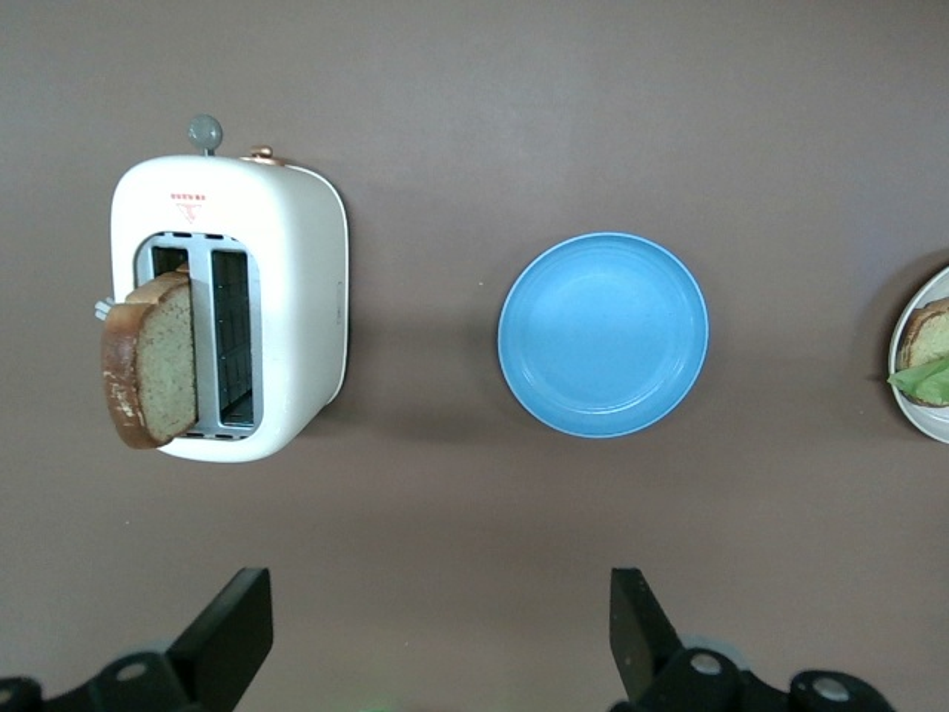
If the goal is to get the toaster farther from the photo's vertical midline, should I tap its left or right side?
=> Right.
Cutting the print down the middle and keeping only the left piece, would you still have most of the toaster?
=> Yes.
